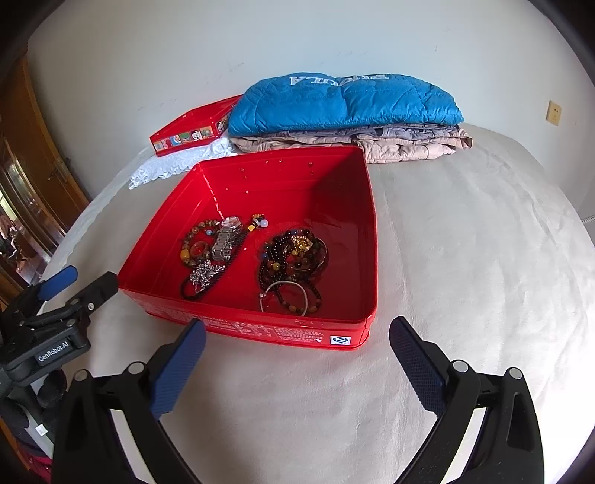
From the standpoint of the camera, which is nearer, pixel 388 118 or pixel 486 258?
pixel 486 258

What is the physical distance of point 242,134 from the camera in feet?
1.366

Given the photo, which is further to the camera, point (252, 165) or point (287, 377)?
point (252, 165)

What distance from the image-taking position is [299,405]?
0.156 m

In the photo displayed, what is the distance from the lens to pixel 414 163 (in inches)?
13.30

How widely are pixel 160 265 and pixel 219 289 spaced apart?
0.093m

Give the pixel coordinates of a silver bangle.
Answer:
[285,298]

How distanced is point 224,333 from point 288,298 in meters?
0.071

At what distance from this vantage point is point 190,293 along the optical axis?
24.1 centimetres

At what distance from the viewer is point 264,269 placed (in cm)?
24.3

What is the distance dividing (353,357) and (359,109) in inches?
14.76

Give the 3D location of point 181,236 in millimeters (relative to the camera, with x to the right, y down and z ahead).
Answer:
(-163, -24, 292)

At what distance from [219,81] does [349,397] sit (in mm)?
822

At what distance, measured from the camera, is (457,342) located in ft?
0.526

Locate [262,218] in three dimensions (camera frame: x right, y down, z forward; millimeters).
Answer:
(-44, -44, 283)

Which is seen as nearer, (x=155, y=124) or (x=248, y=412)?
(x=248, y=412)

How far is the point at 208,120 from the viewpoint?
0.442m

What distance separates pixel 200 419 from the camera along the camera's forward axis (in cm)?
15.2

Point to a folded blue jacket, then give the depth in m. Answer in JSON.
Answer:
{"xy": [346, 101], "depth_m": 0.340}
